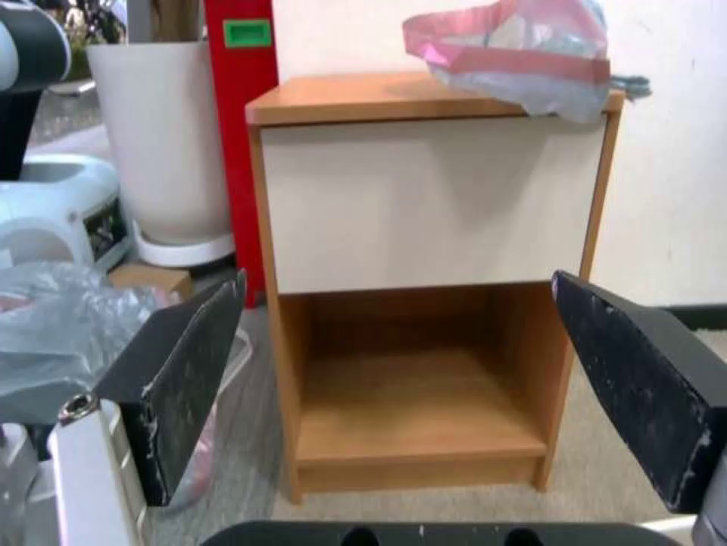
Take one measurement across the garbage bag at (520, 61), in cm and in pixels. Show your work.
Real size ~ 15.2 cm
Edges: (423, 61), (609, 61)
Size in pixels = 609 - 423 = 186 px
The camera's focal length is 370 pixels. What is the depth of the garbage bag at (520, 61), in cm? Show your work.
Distance = focal length * real size / size in pixels = 370 * 15.2 / 186 = 30.2 cm
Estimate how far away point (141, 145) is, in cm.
92.1
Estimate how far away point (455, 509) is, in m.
0.55
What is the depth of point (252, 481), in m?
0.59
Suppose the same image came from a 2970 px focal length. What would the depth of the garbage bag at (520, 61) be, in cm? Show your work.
Distance = focal length * real size / size in pixels = 2970 * 15.2 / 186 = 242.7 cm
